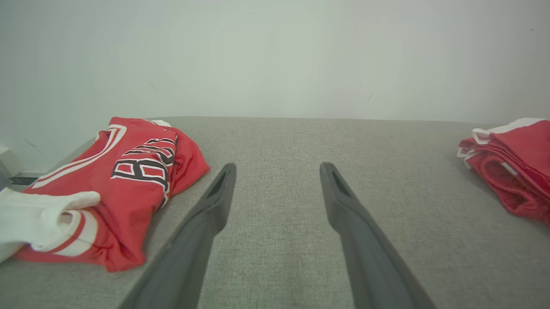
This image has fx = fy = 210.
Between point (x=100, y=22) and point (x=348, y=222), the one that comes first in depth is point (x=348, y=222).
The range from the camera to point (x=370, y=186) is 23.6 centimeters.
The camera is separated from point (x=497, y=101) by 57.4 centimeters.
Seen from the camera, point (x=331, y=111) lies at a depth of 59.1 centimeters.
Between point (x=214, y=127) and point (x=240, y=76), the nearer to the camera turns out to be point (x=214, y=127).
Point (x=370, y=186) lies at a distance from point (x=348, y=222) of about 17.9 centimeters.
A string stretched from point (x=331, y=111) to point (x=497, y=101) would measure 49.5 centimeters.
